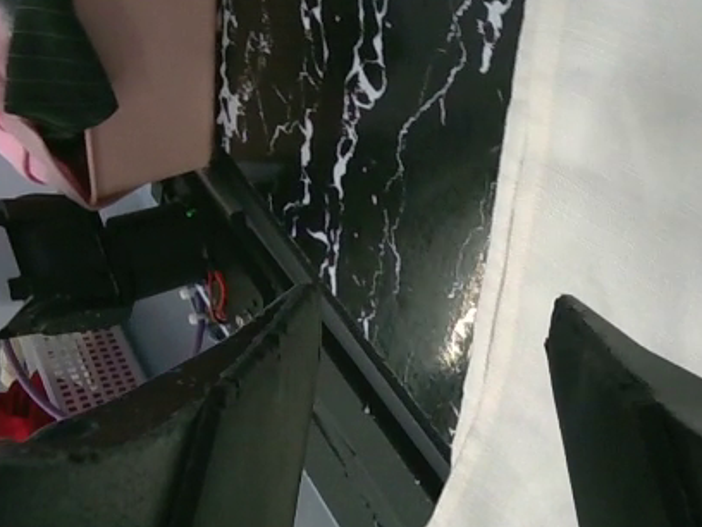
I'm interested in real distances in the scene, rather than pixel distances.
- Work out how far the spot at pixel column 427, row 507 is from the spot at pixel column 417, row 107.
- 21.1 cm
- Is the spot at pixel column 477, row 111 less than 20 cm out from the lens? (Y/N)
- N
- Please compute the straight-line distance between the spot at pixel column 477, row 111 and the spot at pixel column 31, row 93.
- 23.2 cm
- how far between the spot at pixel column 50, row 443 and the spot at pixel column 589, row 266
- 18.4 cm
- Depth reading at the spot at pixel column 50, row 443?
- 7.3 cm
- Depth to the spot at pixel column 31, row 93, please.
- 35.1 cm
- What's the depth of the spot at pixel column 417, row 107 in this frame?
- 27.5 cm
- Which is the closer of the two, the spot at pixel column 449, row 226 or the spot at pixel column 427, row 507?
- the spot at pixel column 449, row 226
